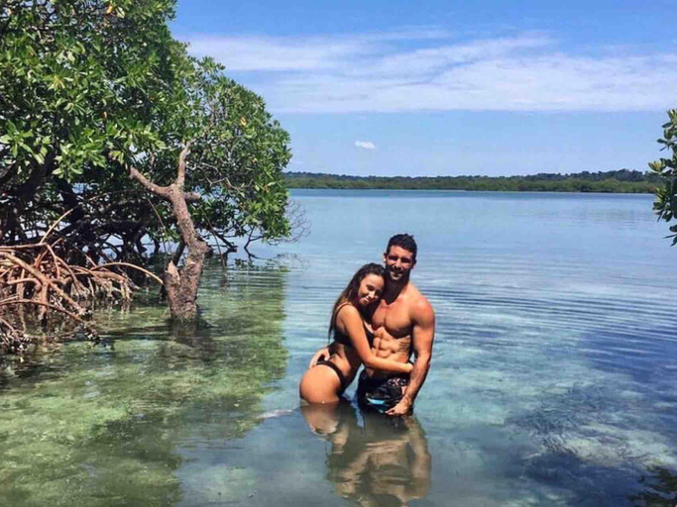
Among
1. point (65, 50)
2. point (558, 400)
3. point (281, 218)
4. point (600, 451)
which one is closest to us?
point (600, 451)

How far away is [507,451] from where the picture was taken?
5.37 metres

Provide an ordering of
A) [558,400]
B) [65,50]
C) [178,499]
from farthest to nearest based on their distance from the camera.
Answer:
[65,50] → [558,400] → [178,499]

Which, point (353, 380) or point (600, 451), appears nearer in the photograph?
point (600, 451)

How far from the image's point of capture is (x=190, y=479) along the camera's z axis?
465 centimetres

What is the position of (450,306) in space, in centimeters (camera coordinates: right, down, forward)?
(191, 90, 1219)

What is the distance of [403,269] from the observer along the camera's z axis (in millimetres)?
5592

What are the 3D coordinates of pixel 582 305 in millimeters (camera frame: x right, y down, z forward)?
(4252, 908, 12498)

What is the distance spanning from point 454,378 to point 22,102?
576cm

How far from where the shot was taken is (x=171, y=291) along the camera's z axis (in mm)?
9828

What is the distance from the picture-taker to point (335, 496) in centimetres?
449

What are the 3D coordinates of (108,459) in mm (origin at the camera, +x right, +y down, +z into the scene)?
(-1597, 1435, 4941)

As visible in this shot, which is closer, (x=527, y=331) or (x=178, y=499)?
(x=178, y=499)

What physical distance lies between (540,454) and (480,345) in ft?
12.8

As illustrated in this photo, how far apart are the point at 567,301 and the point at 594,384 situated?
5815 millimetres

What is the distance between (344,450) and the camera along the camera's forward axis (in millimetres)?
5298

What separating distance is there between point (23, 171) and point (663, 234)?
3003 cm

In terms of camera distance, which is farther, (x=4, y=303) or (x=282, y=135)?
(x=282, y=135)

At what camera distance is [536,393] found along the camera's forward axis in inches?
274

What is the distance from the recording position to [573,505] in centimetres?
444

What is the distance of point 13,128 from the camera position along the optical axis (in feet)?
25.9

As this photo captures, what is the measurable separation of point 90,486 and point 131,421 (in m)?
1.33

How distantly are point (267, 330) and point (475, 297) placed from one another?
485cm
